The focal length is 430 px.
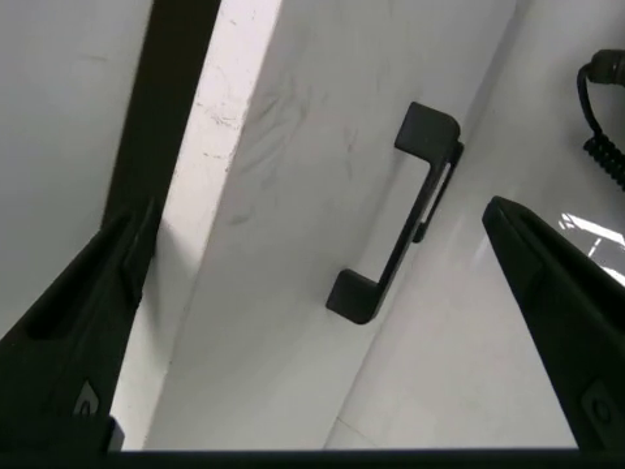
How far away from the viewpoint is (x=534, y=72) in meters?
0.528

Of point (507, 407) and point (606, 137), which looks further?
point (507, 407)

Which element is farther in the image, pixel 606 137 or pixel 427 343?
pixel 427 343

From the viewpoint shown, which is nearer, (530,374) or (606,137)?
(606,137)

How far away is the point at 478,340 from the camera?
1.911 feet

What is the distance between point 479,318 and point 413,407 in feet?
0.553

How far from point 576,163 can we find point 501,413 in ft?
1.112

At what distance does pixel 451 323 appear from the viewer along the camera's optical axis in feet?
1.946

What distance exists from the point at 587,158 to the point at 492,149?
0.105 meters

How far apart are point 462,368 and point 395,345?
96 millimetres

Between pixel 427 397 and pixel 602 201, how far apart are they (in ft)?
1.129

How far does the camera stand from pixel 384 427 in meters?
0.651

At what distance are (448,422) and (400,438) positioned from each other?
3.15 inches

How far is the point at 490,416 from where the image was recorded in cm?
58.6

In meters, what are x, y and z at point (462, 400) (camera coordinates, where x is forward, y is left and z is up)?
(0.599, -0.211, -0.233)

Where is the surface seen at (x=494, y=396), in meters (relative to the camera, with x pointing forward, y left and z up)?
(0.582, -0.247, -0.221)

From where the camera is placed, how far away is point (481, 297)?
57.4cm

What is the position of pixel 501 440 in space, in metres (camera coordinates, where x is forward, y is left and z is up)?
(0.587, -0.260, -0.284)

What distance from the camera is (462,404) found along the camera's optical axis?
1.969ft

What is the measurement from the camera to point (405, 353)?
0.624m

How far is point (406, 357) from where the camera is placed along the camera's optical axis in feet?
2.047
